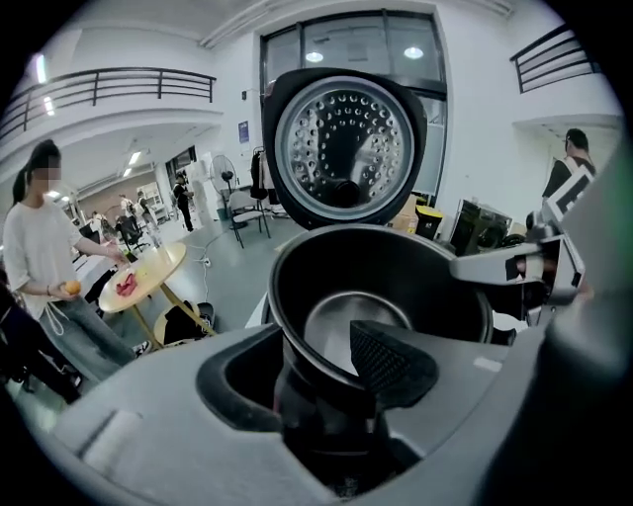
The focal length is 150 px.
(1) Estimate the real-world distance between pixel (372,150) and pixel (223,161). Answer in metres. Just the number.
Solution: 4.038
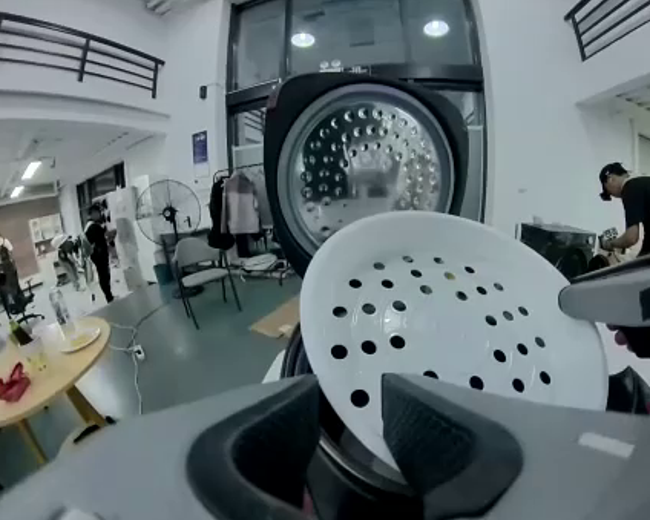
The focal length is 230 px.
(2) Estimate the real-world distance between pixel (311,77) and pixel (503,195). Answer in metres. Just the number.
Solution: 2.865
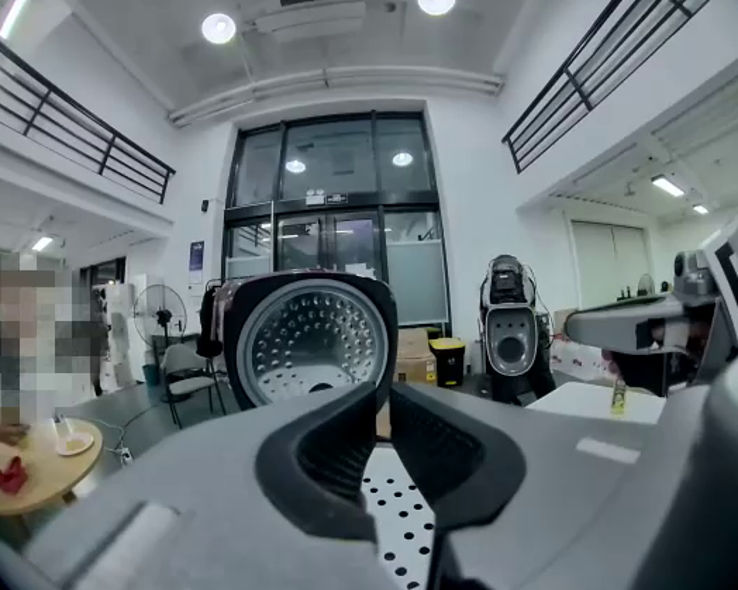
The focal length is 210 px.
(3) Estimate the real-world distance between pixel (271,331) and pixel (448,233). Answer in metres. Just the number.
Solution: 2.958
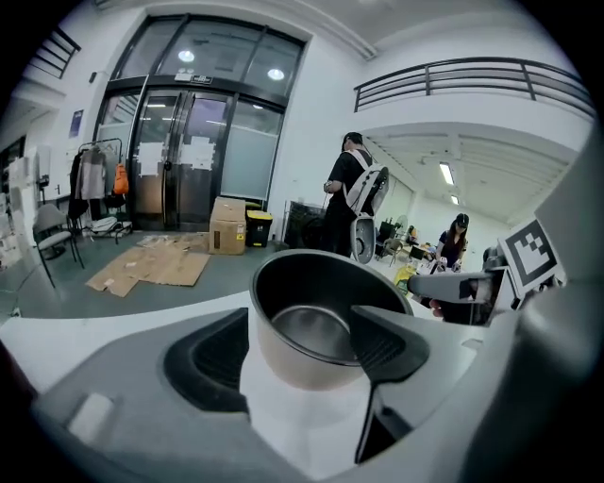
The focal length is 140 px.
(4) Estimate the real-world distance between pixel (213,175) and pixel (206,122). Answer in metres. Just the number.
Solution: 0.929
